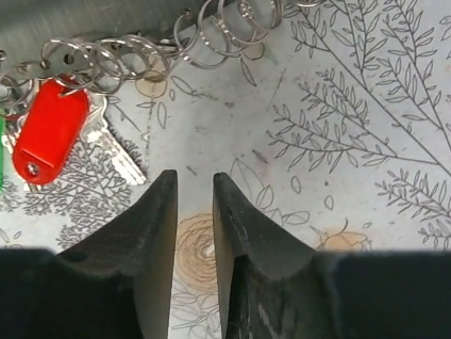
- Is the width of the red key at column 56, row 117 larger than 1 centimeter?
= yep
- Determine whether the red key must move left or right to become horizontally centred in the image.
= right
